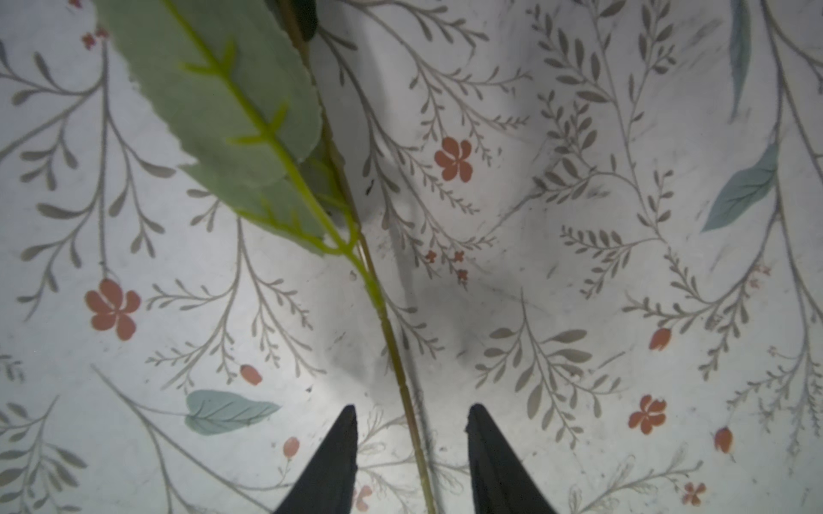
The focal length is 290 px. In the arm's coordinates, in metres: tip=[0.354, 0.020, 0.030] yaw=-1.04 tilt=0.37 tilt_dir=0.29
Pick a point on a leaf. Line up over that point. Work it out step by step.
Leaf: pixel (221, 411)
Where the gripper would land: (405, 393)
Gap right in the picture ≈ -0.068 m
Gap up in the picture ≈ -0.004 m
Picture right, in the arm's axes = (cos(yaw), sin(yaw)) = (cos(-1.04), sin(-1.04)) = (0.506, -0.862)
Picture up, in the arm's axes = (-sin(yaw), cos(yaw)) = (0.862, 0.506)
Move = gap right × picture right + gap up × picture up = -0.068 × (0.506, -0.862) + (-0.004) × (0.862, 0.506) = (-0.038, 0.057) m
New position = tip + move = (0.354, 0.020) + (-0.038, 0.057) = (0.316, 0.077) m
Length of the move = √((-0.038)² + 0.057²) = 0.069 m
Lined up already (within 0.02 m)? 0.069 ≥ 0.02, so no
